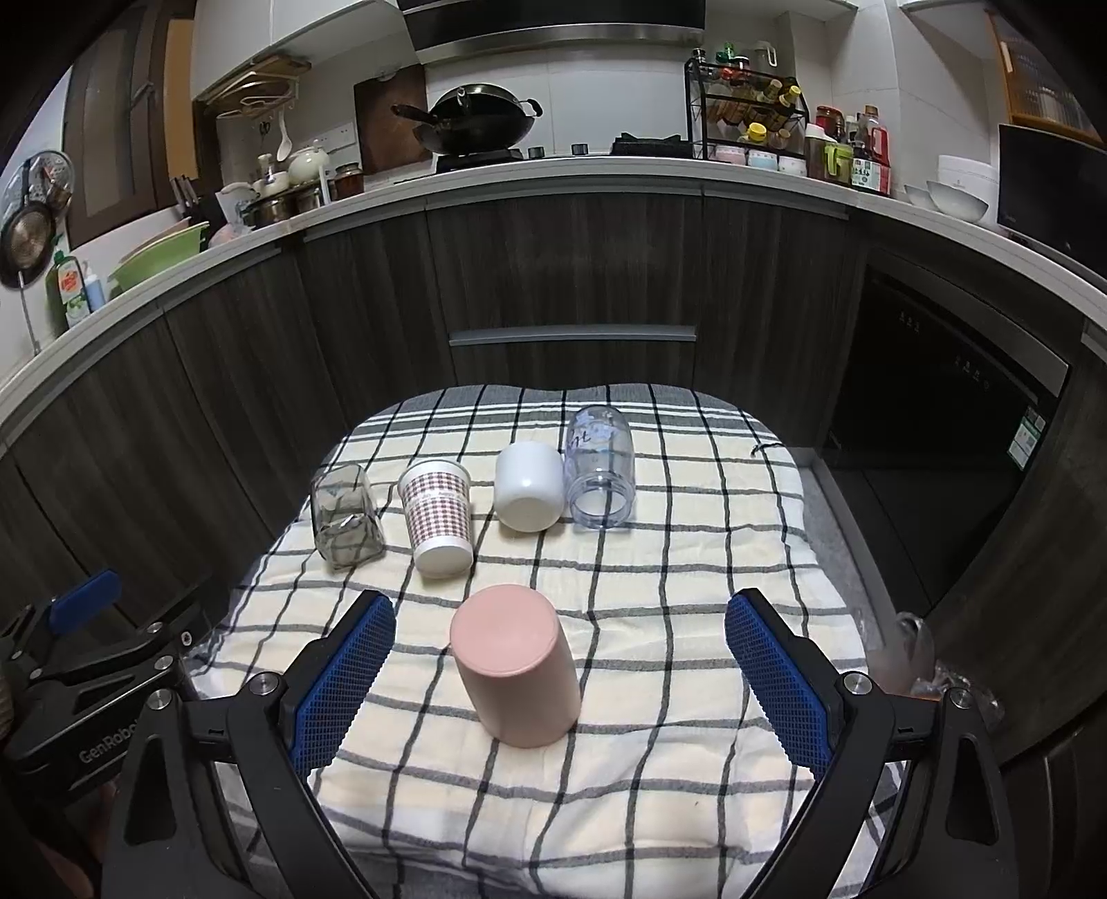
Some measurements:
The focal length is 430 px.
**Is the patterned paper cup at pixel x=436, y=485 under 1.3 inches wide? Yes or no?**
No.

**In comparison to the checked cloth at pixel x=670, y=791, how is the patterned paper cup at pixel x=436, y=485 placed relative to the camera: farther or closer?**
Farther.

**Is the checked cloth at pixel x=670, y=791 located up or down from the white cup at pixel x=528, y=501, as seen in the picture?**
Down.

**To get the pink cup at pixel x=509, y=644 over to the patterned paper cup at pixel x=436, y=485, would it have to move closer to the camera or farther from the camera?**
Farther.

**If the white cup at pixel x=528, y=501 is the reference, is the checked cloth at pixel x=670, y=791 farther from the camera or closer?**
Closer.

